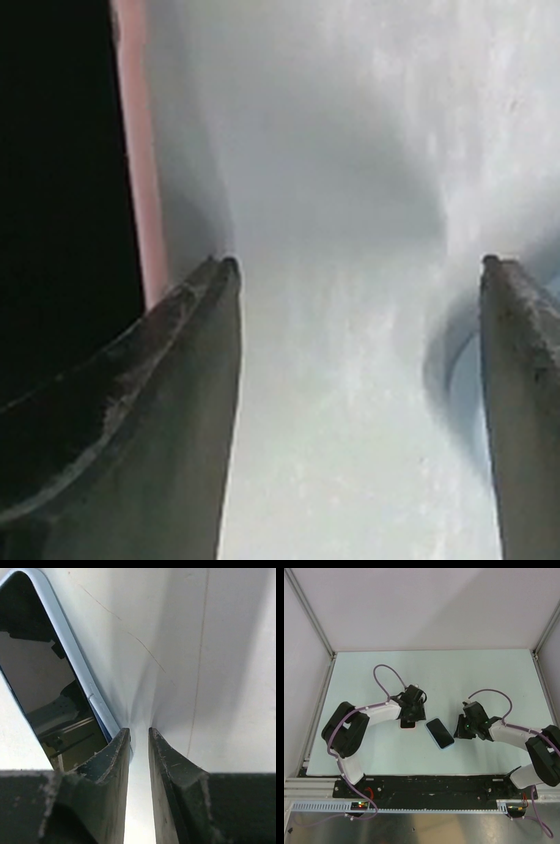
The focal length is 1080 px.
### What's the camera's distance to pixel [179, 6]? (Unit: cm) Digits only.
13.5

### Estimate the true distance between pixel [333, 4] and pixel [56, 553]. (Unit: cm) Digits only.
9.1

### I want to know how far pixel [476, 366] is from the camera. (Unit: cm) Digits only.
17.4

